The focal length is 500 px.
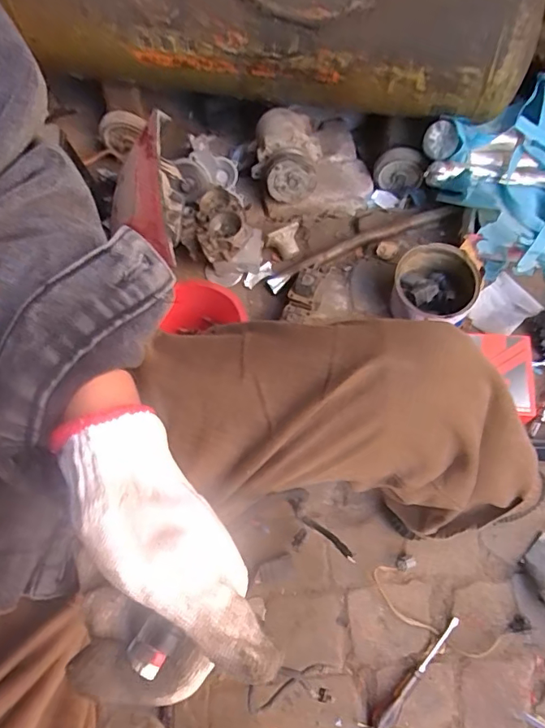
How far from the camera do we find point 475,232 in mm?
940

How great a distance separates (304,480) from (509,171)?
91.1 centimetres

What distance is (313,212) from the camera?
1075 millimetres

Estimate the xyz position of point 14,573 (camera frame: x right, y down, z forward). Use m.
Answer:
(-0.169, 0.145, 0.348)

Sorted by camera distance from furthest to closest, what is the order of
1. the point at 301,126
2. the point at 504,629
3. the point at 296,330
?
the point at 301,126, the point at 504,629, the point at 296,330

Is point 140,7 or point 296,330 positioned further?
point 140,7

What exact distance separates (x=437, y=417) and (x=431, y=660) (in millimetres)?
524

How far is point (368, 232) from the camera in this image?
1045 mm

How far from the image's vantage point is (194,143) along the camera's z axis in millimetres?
1044

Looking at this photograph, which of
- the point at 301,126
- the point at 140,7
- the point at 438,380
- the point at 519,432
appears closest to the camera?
the point at 438,380

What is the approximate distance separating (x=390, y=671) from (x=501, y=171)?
0.969 metres

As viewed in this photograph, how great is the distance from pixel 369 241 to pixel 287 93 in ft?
0.989

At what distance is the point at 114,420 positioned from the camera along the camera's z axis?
9.46 inches

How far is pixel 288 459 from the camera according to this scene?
41.3 cm

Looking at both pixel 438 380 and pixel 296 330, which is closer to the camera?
pixel 438 380

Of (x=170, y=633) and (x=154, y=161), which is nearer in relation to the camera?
(x=170, y=633)

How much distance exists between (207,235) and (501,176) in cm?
60.6

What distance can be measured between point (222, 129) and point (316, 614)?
1.002 meters

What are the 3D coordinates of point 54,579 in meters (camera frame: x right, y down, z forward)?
(-0.157, 0.165, 0.382)

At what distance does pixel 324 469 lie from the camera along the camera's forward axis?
41.8 centimetres

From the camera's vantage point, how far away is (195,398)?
1.383 feet

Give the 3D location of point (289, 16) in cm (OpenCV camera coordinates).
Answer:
(3.9, -52.8, 83.6)

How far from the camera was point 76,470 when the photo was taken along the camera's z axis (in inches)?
9.17
